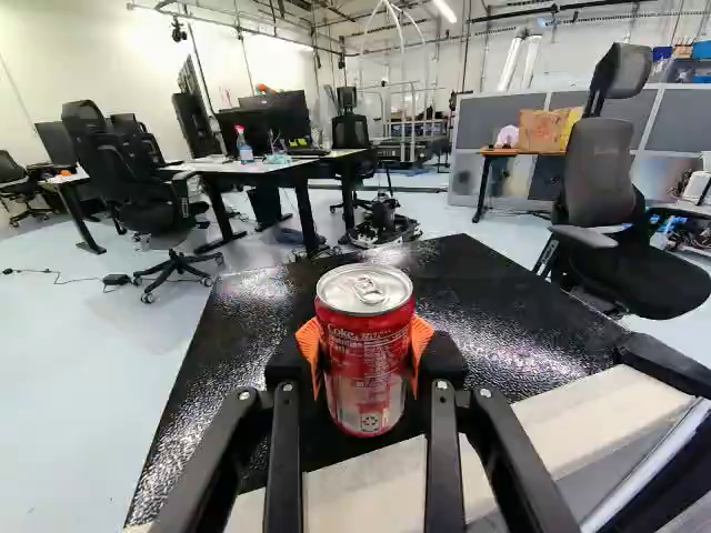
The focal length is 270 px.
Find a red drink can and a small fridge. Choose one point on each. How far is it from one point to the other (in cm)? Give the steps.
Red drink can: pixel (364, 388), depth ≈ 15.7 cm
Small fridge: pixel (489, 323), depth ≈ 30.4 cm
Offset in the image plane ≈ 14.2 cm
Depth offset = 30.4 - 15.7 = 14.7 cm
Total distance = sqrt(offset in the image plane^2 + depth offset^2) = sqrt(14.2^2 + 14.7^2) = 20.4 cm
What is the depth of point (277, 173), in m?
1.546
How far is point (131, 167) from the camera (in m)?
1.387
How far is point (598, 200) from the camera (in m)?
1.120
